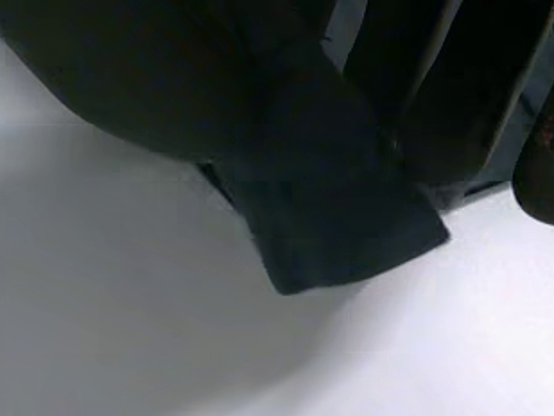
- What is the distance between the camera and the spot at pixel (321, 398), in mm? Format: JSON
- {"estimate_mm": 192}
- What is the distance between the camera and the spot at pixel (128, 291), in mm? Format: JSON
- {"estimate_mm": 177}
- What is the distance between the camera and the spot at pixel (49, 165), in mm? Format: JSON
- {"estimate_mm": 187}
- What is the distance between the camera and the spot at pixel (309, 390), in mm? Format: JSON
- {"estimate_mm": 191}
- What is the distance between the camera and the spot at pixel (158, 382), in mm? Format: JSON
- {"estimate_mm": 167}
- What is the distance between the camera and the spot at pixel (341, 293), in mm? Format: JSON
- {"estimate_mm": 221}
